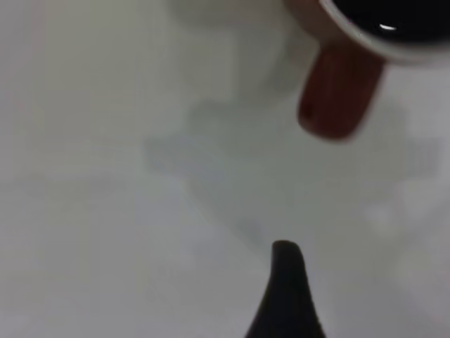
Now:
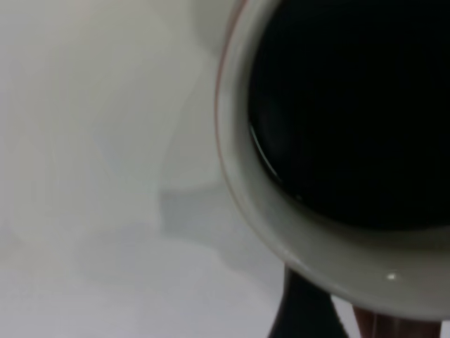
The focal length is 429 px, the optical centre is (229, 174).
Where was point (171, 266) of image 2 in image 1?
[182, 31]
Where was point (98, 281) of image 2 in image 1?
[106, 32]
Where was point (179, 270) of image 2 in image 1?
[189, 37]
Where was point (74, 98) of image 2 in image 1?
out of view
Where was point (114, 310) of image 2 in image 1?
[115, 68]
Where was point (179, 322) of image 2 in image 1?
[174, 93]
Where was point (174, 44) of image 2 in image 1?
out of view
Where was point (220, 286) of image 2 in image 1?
[223, 63]
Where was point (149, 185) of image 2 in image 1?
out of view
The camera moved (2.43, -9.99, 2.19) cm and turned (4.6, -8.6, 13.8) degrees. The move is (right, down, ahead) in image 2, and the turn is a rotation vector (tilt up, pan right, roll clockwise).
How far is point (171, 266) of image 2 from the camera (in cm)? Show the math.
Same point in image 1: (182, 31)
Lens distortion: small
Corrected for the turn = (182, 31) rotated by (-4.6, 8.6, -13.8) degrees = (219, 76)
Parallax in y = 76 − 266 = -190 px
Pixels from centre = 76 − 174 = -98 px
Depth = (focal length × move down − pixels from centre × move ahead) / parallax = (429 × (-9.99) − (-98) × 2.19) / (-190) = (-4285.71 − (-214.62)) / (-190) = -4071.09 / (-190) = 21.4 cm
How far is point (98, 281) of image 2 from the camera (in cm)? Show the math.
Same point in image 1: (106, 32)
Lens distortion: small
Corrected for the turn = (106, 32) rotated by (-4.6, 8.6, -13.8) degrees = (150, 97)
Parallax in y = 97 − 281 = -184 px
Pixels from centre = 97 − 174 = -77 px
Depth = (focal length × move down − pixels from centre × move ahead) / parallax = (429 × (-9.99) − (-77) × 2.19) / (-184) = (-4285.71 − (-168.63)) / (-184) = -4117.08 / (-184) = 22.4 cm
